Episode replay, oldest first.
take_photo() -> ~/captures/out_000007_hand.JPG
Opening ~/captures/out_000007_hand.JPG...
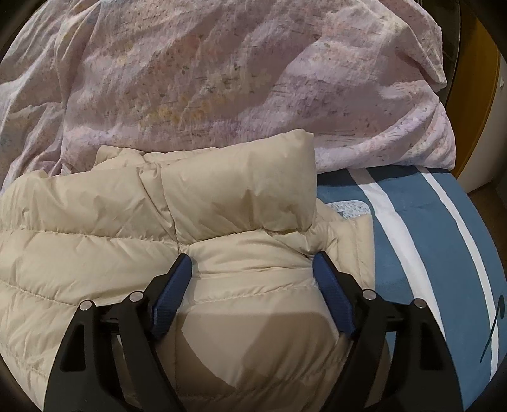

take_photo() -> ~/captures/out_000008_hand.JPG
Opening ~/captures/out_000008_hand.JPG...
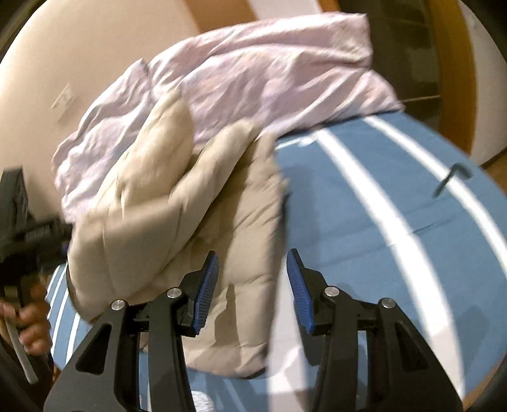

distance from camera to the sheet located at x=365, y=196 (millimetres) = 202
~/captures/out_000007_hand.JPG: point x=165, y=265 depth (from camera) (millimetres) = 107
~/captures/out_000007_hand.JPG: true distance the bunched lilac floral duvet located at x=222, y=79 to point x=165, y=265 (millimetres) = 131
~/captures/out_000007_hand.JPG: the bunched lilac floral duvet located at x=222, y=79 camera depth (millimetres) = 120
